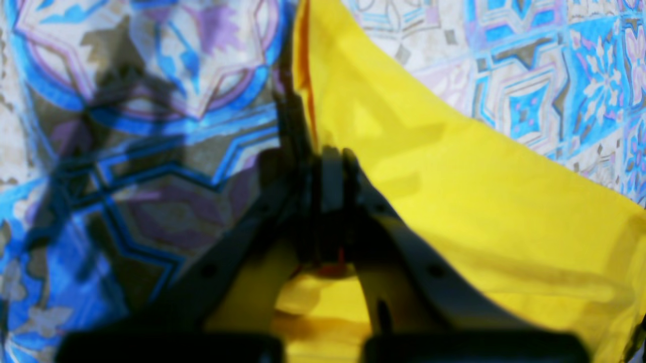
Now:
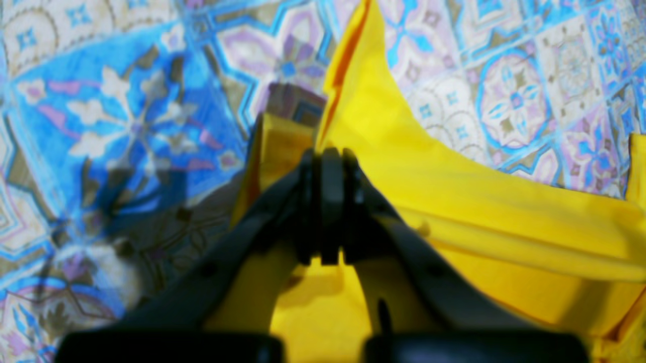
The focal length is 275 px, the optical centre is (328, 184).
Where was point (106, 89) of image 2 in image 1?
out of view
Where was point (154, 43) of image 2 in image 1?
out of view
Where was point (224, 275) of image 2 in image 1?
on the gripper
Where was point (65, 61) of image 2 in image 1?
out of view
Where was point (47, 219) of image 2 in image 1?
out of view
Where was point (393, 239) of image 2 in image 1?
on the gripper
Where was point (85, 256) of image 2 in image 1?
out of view
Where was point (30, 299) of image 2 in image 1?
out of view
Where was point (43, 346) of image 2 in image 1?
out of view
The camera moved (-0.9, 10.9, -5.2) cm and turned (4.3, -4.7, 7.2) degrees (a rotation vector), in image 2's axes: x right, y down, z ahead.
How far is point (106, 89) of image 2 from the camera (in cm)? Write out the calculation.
In image 1: out of view, so can't triangulate
Estimated depth ≈ 13.8 cm
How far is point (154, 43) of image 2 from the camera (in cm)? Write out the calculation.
In image 1: out of view, so can't triangulate
Estimated depth ≈ 14.5 cm
